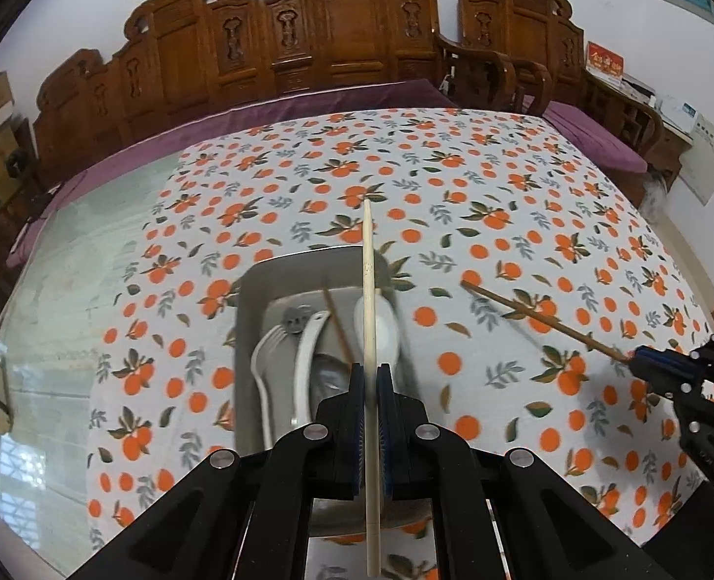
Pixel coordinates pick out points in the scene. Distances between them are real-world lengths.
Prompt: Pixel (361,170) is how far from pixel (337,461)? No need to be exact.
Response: roughly 0.40 m

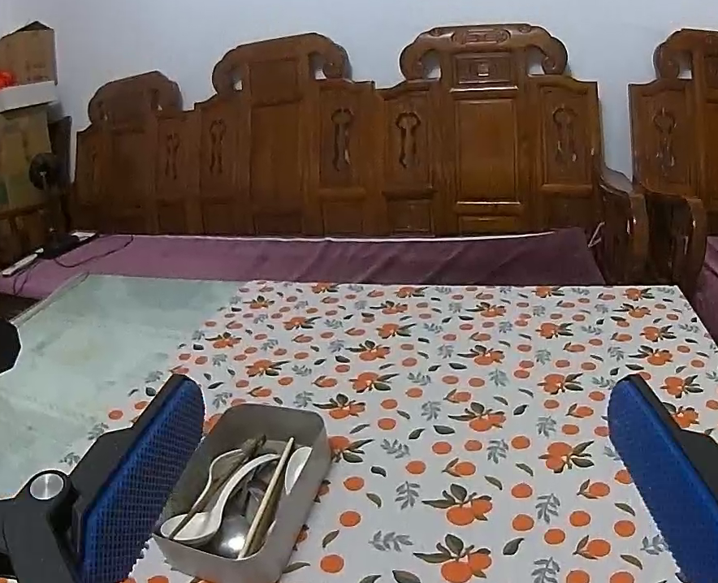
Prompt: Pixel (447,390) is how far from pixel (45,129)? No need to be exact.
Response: roughly 2.17 m

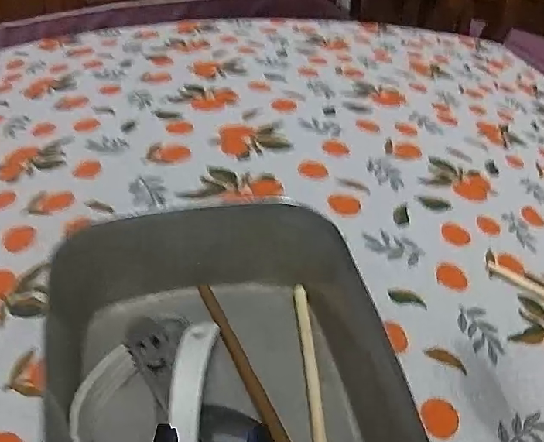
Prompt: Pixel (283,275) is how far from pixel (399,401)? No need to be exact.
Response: roughly 0.10 m

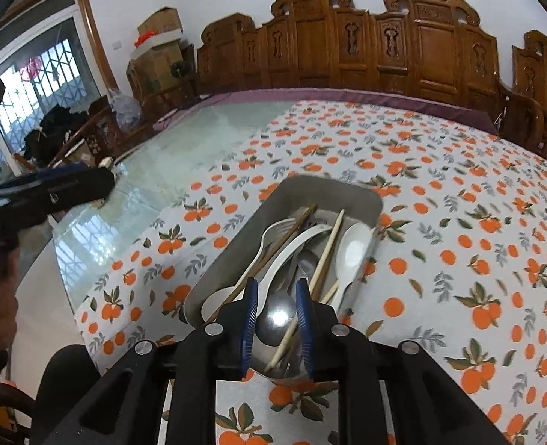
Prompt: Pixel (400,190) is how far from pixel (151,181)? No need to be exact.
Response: roughly 0.53 m

